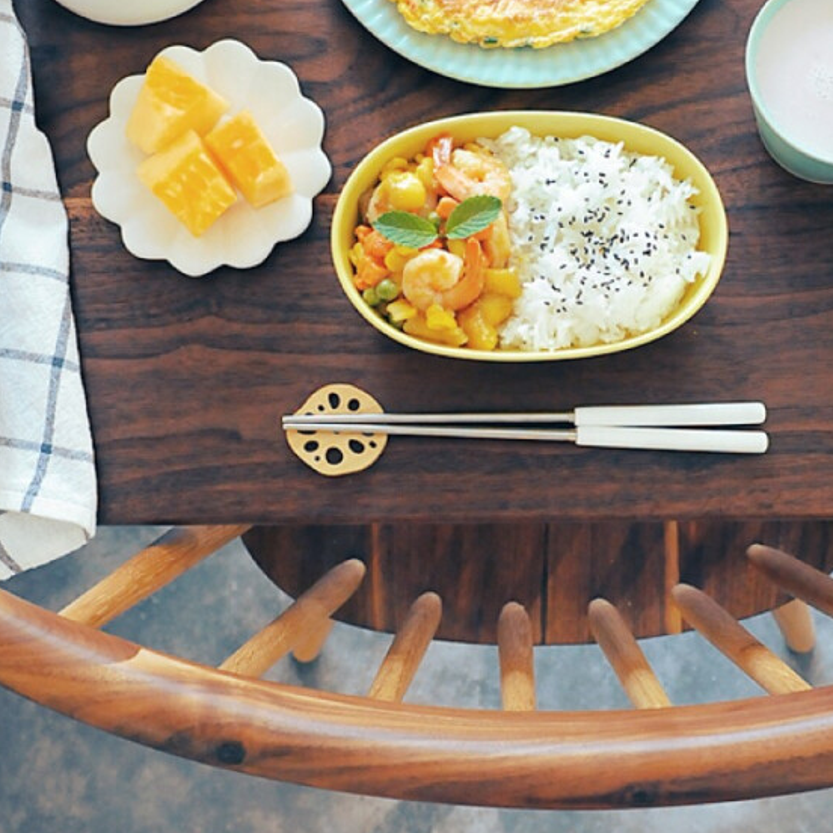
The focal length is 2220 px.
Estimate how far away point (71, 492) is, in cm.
98.0
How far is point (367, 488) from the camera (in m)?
0.988
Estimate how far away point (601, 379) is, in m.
1.003
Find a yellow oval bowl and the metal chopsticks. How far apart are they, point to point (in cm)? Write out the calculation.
Yellow oval bowl: pixel (536, 127), depth ≈ 100.4 cm
Metal chopsticks: pixel (574, 424), depth ≈ 99.3 cm
Offset across the image ≈ 13.4 cm
Depth offset = 100.4 - 99.3 = 1.1 cm
Distance = √(offset across the image² + depth offset²) = √(13.4² + 1.1²) = 13.4 cm
